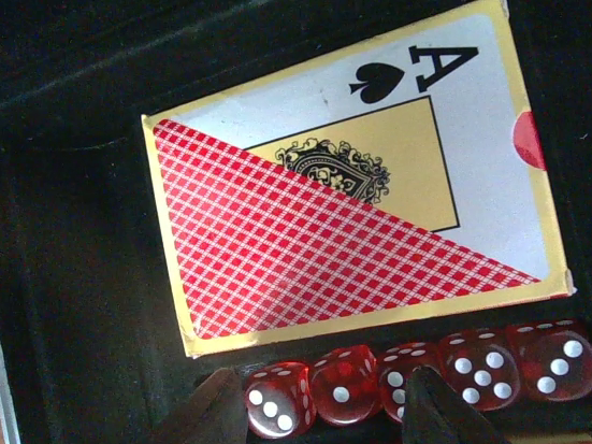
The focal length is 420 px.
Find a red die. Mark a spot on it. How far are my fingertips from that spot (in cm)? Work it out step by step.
Where the fingertips would meet: pixel (323, 389), depth ≈ 9.5 cm
Red die: pixel (558, 361), depth ≈ 9.0 cm
Forward = object depth - fingertip depth = 9.0 - 9.5 = -0.5 cm
Right of the fingertips ≈ 5.0 cm
Down from the fingertips ≈ -0.8 cm
Straight-line distance = √(forward² + right² + down²) = √((-0.5)² + 5.0² + (-0.8)²) = 5.1 cm
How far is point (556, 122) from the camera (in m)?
0.099
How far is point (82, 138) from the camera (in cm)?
12.8
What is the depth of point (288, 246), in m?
0.097
